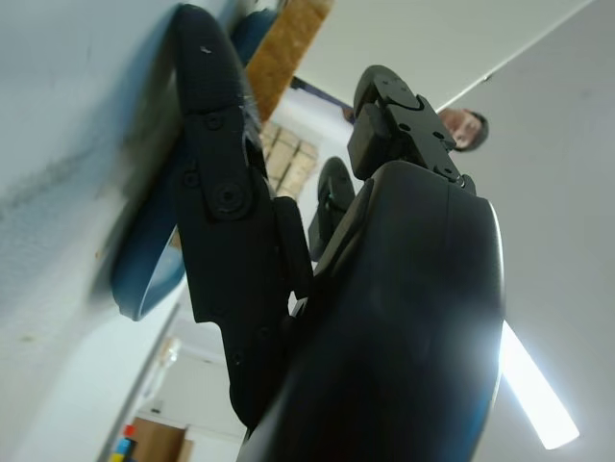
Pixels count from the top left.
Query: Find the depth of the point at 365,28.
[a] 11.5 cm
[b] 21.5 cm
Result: [b]
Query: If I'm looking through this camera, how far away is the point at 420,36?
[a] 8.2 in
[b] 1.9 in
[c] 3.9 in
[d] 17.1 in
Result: [a]
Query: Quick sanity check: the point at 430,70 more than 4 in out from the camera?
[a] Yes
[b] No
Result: [a]
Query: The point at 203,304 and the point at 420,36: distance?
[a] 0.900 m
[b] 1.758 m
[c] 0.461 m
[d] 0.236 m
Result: [d]
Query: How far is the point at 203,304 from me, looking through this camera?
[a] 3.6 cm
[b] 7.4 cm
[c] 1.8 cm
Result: [b]
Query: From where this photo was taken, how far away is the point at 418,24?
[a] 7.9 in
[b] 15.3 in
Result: [a]
